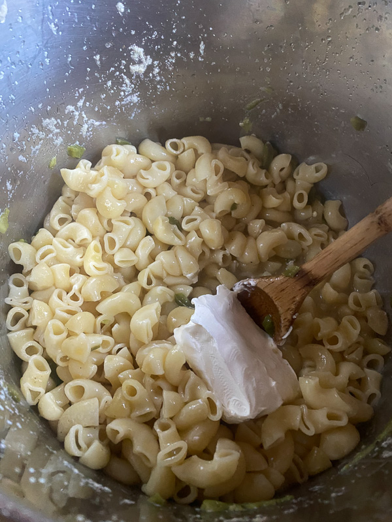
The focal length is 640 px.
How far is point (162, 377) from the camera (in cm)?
38.1
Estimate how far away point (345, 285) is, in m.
0.428
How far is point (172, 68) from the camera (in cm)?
43.8
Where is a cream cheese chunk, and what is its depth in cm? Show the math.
Position in the image: (235, 358)
Opposite edges: (193, 299), (273, 410)
Size in pixels = sqrt((273 - 193)**2 + (410 - 299)**2) = 137 px
True size ~ 8.0 cm
Distance = focal length * true size / size in pixels = 640 * 8.0 / 137 = 37.4 cm
